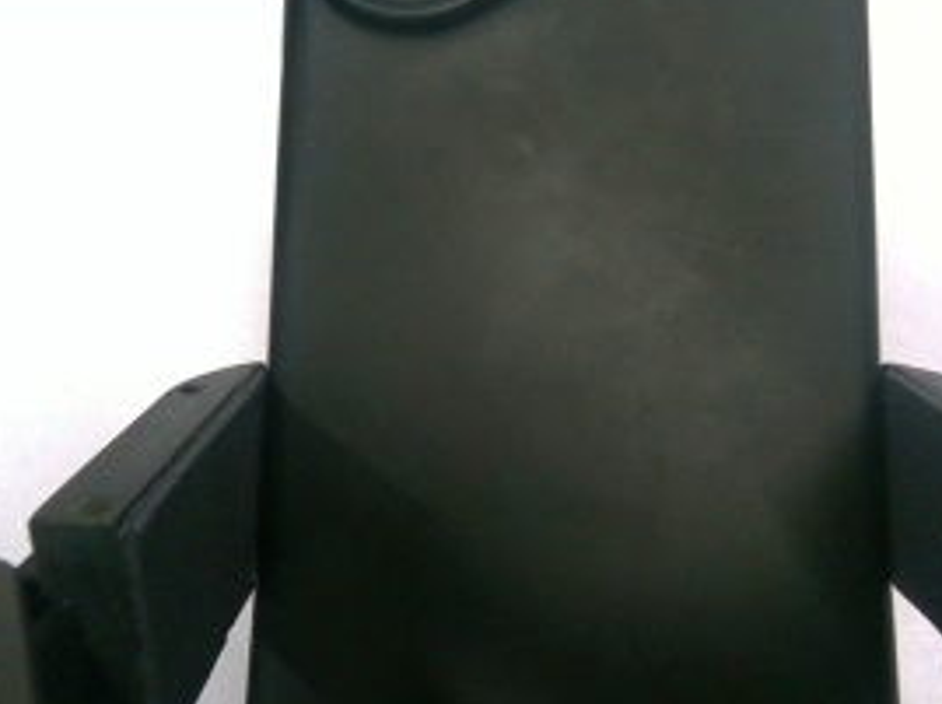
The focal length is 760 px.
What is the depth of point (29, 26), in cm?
20.7
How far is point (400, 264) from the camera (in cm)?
8.4
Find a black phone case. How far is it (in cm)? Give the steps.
Pixel: (572, 607)
Edges: (271, 371), (873, 371)
Size in pixels = 873 - 271 = 602 px
True size ≈ 6.5 cm
Depth = focal length · true size / size in pixels = 760 · 6.5 / 602 = 8.2 cm
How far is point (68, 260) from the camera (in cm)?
18.2
